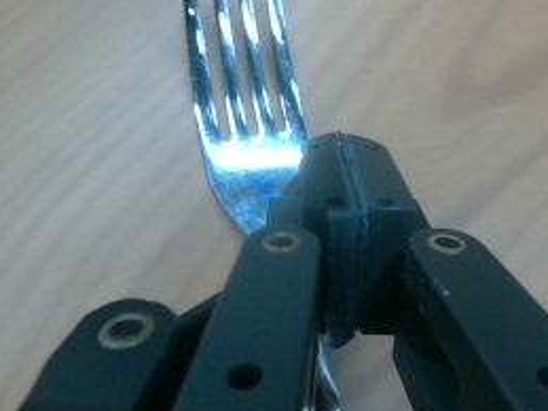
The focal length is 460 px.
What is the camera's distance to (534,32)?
4.65 inches

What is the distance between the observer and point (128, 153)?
104 millimetres

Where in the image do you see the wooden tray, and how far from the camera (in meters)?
(546, 92), 0.117 meters

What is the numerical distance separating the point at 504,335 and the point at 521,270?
6.5 cm

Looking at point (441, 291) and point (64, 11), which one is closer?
point (441, 291)

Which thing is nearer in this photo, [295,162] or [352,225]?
[352,225]

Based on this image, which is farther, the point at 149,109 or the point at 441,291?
the point at 149,109

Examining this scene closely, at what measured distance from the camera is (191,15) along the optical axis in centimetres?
10.7

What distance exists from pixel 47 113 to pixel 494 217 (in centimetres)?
10.8

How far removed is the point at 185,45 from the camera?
10.8 cm

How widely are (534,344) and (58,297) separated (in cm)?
9.1

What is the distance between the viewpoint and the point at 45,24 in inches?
4.11

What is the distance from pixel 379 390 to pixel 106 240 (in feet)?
0.234

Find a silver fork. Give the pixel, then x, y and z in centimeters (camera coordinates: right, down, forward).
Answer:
(244, 123), at (-0.7, -1.9, 10.7)

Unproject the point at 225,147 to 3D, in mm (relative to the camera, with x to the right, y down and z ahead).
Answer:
(-11, -13, 106)

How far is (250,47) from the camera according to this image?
10.9 centimetres

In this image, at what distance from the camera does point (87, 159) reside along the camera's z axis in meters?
0.103

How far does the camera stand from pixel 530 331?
0.058 m

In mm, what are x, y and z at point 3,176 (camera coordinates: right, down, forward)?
(-57, -6, 101)
